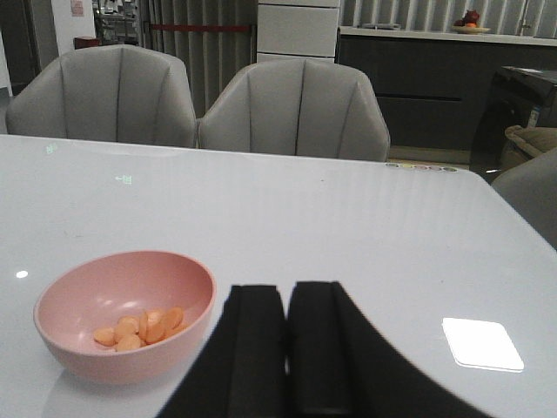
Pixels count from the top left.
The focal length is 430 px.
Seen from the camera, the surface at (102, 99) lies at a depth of 1165 millimeters.
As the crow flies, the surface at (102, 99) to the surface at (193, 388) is 1220 millimeters.
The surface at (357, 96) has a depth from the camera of 1095 millimeters.
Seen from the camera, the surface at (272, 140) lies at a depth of 1162 millimeters.
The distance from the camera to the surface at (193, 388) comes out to 73 millimeters.
